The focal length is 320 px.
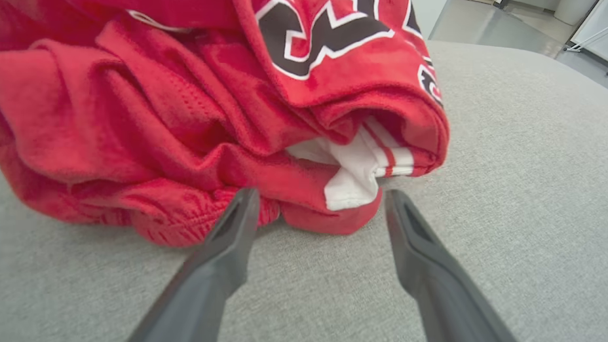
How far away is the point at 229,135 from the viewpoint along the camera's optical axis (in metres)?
0.152

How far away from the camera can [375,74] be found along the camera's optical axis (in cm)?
13.2

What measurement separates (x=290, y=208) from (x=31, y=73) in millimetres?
125

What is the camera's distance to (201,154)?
0.486 feet

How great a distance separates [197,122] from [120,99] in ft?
0.097

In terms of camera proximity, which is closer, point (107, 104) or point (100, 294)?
point (107, 104)

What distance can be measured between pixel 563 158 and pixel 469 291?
38.7 cm

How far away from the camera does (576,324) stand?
0.205m

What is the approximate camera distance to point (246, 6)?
0.416ft

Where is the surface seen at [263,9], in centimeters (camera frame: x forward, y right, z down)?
(14.4, -1.8, -7.2)

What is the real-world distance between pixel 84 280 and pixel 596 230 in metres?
0.394

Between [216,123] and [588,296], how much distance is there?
284 millimetres

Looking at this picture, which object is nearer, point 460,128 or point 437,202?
point 437,202

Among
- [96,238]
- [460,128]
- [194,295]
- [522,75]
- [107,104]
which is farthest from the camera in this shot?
[522,75]

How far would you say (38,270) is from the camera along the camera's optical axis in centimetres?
15.9

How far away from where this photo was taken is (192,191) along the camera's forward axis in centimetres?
14.8

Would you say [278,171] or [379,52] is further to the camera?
[278,171]

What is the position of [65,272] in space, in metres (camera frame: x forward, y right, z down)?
(0.158, -0.119, 0.051)

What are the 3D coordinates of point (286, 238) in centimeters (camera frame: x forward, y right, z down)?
(18.8, -1.0, 3.9)

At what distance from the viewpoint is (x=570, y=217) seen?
0.282 metres

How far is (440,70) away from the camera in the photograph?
17.35 inches

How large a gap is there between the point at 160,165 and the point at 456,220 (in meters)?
0.204

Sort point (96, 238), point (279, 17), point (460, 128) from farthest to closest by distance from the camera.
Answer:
point (460, 128) → point (96, 238) → point (279, 17)
